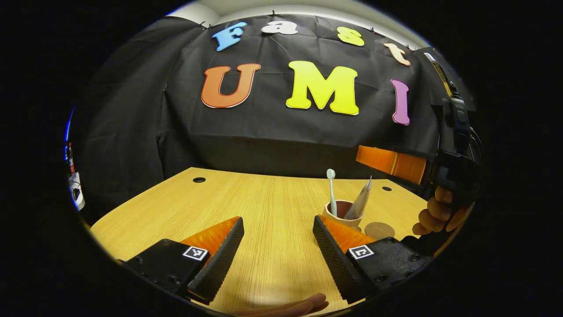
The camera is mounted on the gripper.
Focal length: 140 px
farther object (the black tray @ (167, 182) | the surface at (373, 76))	Not visible
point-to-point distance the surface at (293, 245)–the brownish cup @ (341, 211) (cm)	12
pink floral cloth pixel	Not in view
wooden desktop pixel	(264, 198)
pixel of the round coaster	(379, 230)
